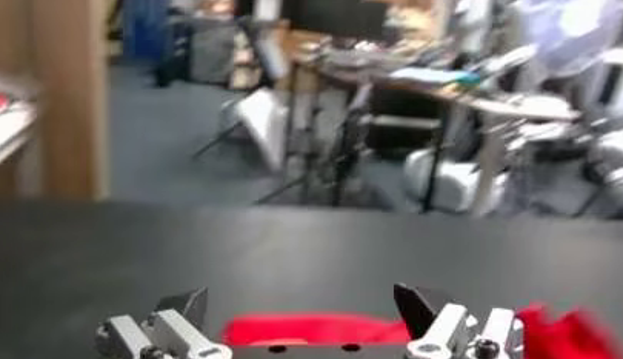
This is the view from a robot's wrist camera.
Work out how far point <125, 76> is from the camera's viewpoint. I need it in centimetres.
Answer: 583.5
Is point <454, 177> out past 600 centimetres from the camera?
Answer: nope
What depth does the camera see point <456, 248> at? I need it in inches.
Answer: 21.7
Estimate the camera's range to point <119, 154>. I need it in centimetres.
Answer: 321.6
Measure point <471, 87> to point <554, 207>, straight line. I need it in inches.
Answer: 68.4
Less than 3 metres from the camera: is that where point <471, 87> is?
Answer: yep
